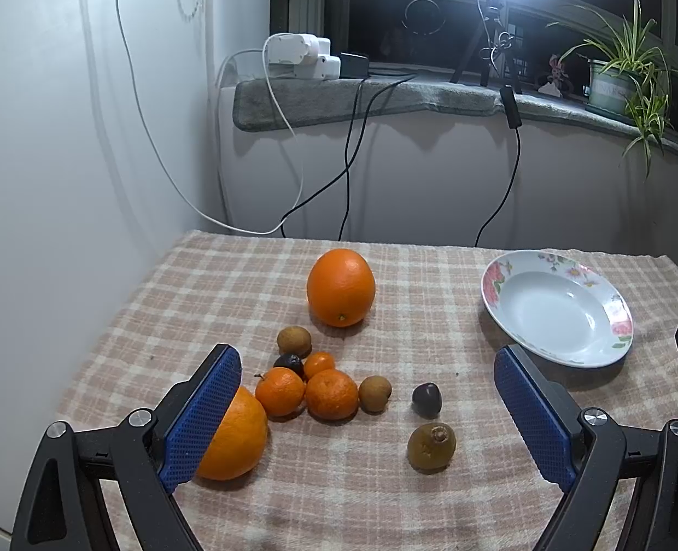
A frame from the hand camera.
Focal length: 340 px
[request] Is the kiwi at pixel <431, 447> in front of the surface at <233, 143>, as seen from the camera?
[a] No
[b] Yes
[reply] b
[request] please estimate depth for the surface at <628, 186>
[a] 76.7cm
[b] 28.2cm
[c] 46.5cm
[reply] c
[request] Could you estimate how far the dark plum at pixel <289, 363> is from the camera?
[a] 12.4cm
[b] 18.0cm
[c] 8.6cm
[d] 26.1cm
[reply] d
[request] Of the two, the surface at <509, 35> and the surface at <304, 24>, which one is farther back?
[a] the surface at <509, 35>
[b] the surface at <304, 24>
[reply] b
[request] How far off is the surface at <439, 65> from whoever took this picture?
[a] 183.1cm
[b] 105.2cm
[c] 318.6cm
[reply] b
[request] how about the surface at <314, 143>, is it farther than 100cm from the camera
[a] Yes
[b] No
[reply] b
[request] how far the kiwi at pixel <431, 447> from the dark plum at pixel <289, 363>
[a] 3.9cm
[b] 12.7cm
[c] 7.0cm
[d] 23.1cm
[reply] b
